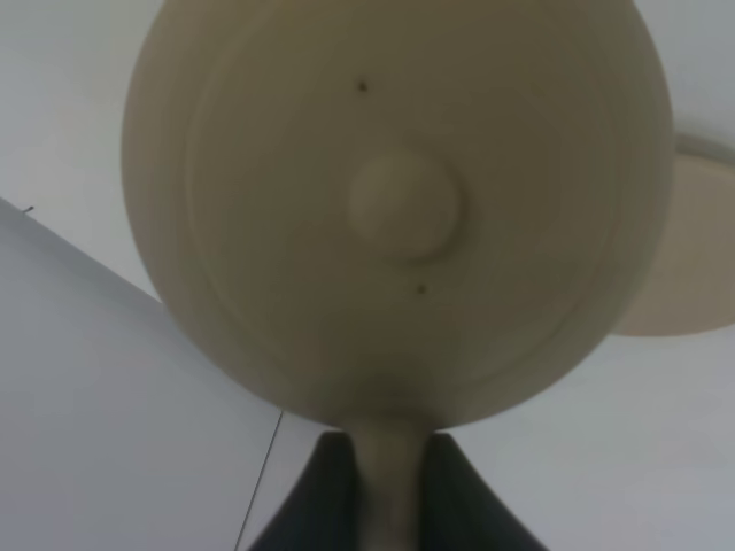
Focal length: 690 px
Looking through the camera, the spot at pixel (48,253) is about 33.3 centimetres away.
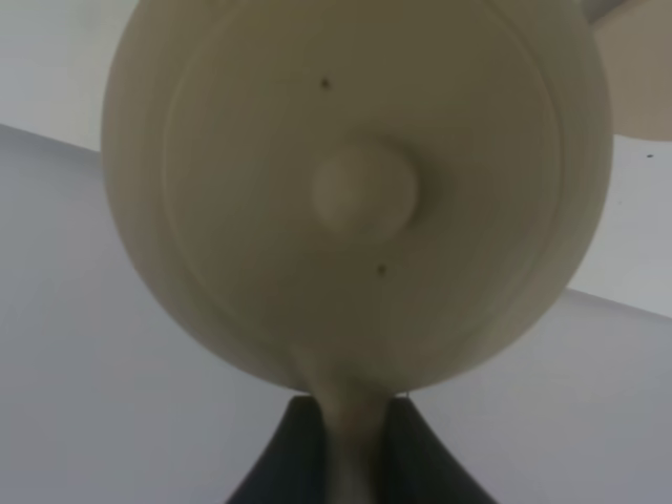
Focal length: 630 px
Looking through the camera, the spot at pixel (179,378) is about 39.0 centimetres away.
